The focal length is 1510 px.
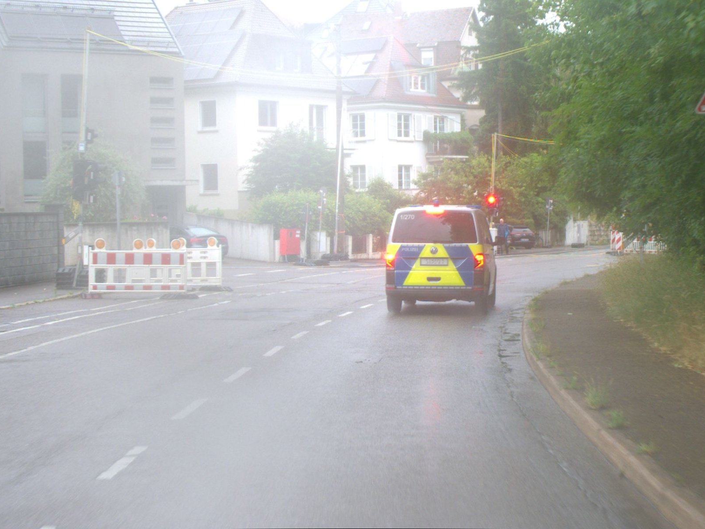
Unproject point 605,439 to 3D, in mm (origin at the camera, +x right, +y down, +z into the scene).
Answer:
(1821, 1251, 10858)

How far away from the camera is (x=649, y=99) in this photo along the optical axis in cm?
1652

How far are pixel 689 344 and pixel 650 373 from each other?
2.07 meters

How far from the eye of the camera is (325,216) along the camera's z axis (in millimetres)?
58550

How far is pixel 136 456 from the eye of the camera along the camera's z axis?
10.3m

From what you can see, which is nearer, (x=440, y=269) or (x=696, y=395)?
(x=696, y=395)

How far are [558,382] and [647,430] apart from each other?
411 centimetres

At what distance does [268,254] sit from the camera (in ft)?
189

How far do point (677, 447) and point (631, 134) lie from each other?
923cm

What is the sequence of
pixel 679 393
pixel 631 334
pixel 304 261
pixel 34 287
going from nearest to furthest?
pixel 679 393
pixel 631 334
pixel 34 287
pixel 304 261

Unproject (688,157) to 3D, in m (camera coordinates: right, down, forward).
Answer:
(3.72, -1.18, 16.73)

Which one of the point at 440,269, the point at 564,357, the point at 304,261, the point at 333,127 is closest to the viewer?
the point at 564,357

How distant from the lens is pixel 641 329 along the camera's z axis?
21.4m

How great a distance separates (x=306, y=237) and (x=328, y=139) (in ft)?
43.6

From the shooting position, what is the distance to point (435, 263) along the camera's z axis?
26439 millimetres

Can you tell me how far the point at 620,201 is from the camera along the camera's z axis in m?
20.3

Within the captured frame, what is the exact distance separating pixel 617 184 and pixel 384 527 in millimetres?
10270

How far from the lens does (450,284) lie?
26.4 metres

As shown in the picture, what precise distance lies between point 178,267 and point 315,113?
139 feet

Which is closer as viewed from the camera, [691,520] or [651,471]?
[691,520]

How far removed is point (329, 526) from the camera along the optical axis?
795 centimetres

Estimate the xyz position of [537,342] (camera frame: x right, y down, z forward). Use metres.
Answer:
(2.43, 1.01, 19.86)

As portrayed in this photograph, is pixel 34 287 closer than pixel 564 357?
No
